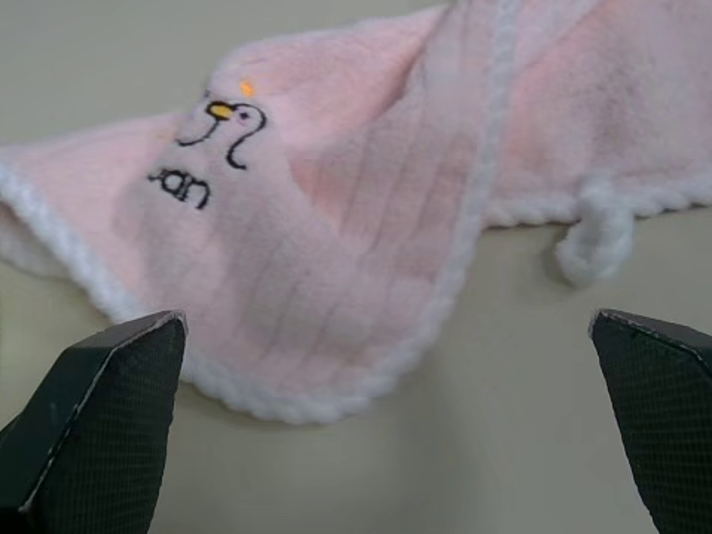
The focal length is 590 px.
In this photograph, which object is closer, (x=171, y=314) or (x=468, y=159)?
(x=171, y=314)

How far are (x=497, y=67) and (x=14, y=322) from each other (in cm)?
19.2

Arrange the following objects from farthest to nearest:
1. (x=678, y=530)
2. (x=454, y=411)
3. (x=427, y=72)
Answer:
(x=427, y=72) → (x=454, y=411) → (x=678, y=530)

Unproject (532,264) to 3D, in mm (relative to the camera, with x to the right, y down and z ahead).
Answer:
(54, -1, 183)

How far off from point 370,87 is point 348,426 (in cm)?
13.0

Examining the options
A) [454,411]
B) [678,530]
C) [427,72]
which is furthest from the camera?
[427,72]

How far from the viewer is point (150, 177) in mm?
198

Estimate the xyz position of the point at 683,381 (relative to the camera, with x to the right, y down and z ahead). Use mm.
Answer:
(42, 15, 77)

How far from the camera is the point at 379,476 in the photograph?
5.70 inches

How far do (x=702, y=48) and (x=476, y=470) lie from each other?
7.61 inches

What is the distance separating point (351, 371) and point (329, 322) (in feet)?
0.06

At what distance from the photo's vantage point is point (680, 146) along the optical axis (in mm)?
204

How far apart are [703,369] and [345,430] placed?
9.9cm

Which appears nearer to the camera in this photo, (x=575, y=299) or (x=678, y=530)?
(x=678, y=530)

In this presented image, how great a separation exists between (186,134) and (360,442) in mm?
119

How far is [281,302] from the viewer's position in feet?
0.59

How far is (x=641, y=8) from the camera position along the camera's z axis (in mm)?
250

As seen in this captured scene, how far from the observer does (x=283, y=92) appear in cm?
22.5

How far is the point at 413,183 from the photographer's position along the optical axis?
0.20 meters

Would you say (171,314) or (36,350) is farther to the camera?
(36,350)

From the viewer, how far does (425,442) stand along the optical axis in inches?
5.94

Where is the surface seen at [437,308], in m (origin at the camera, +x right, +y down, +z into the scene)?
(0.024, 0.013, 0.176)

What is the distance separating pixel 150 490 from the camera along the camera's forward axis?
0.271 feet
